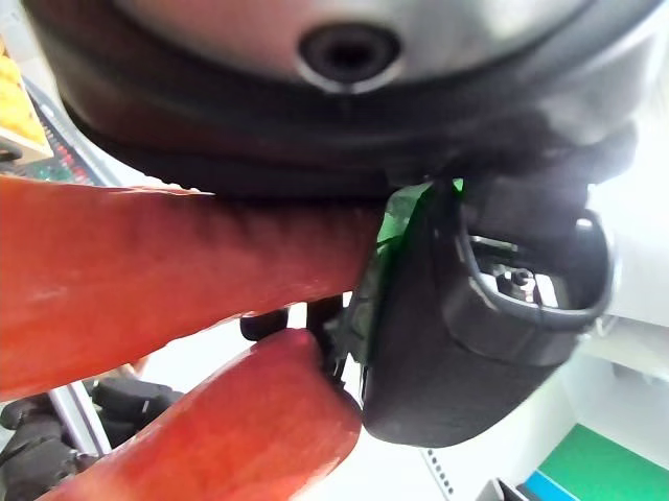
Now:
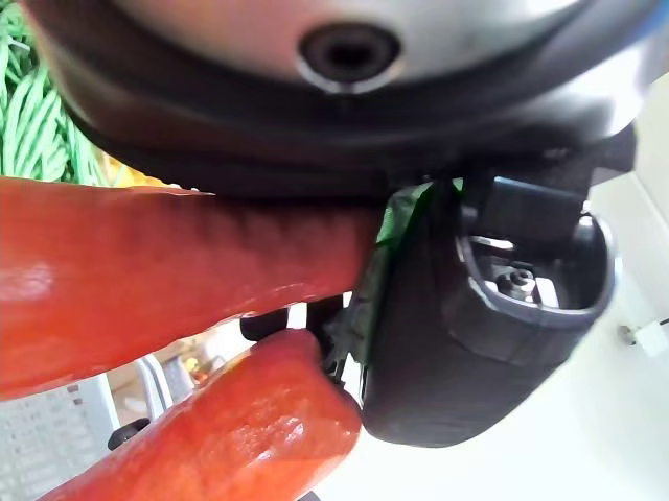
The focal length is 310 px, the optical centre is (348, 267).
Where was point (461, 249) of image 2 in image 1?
moved
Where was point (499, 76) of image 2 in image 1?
on the gripper
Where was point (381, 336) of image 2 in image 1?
on the gripper
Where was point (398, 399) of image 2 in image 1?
on the gripper
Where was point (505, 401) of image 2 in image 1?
on the gripper
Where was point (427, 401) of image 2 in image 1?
on the gripper
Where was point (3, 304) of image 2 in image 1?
moved
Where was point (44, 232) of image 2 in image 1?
moved
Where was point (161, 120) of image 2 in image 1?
on the gripper
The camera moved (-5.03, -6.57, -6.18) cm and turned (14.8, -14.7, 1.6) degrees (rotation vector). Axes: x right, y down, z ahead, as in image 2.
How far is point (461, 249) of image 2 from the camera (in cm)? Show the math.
In image 1: it moved, so can't triangulate
Depth ≈ 5.5 cm
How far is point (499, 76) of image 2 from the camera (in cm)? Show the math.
In image 1: it moves with the camera, so can't triangulate
Depth ≈ 4.3 cm
